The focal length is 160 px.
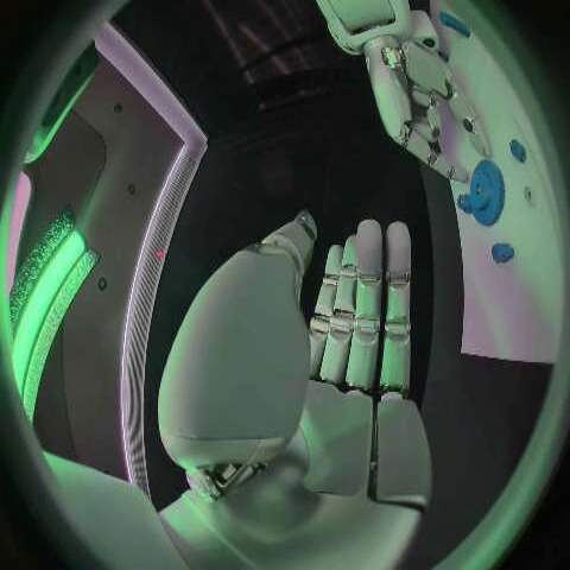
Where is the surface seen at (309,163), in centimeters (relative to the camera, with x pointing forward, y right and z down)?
(78.4, 12.5, -53.6)

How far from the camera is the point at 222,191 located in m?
1.041

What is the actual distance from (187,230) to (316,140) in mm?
1108

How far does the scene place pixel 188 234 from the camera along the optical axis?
1120mm

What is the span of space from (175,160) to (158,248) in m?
0.749

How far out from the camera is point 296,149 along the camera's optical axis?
0.847 metres

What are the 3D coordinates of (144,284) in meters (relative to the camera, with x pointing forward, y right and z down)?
(1.093, -1.276, 0.001)

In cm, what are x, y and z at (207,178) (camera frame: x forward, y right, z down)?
(119.9, -70.5, -75.1)

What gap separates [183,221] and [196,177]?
418mm

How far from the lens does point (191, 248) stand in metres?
1.054

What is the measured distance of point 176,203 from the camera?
126.6 centimetres

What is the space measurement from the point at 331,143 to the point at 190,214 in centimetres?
117.3

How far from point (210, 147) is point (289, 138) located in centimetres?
101.5

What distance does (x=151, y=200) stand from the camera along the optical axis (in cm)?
111.7

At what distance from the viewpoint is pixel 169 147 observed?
108.9 cm

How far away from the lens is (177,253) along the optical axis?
1.136m

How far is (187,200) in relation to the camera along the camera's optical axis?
1.278m

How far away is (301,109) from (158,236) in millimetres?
1500
